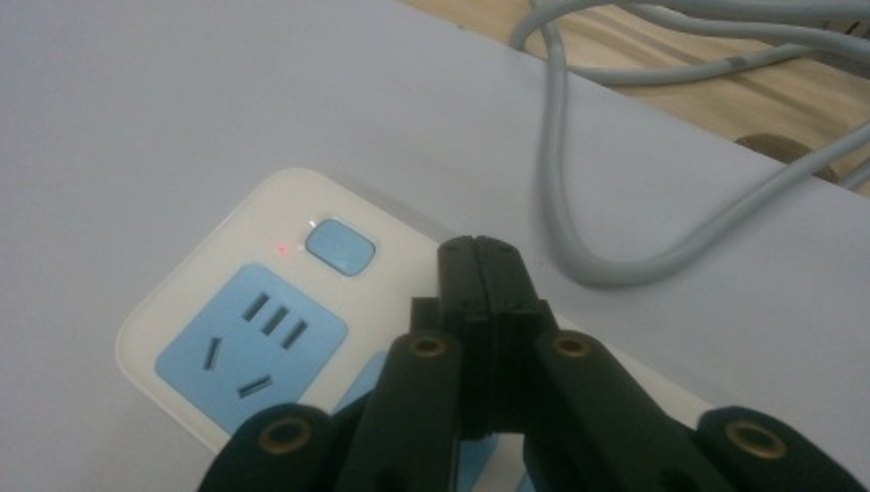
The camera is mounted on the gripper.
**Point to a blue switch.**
(341,247)

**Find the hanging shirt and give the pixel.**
No hanging shirt in view, so I can't say.

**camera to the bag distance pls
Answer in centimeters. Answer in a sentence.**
I can't tell, because I don't see any bag.

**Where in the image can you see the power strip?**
(206,308)

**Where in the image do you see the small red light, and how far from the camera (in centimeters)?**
(282,249), 11.8 centimeters

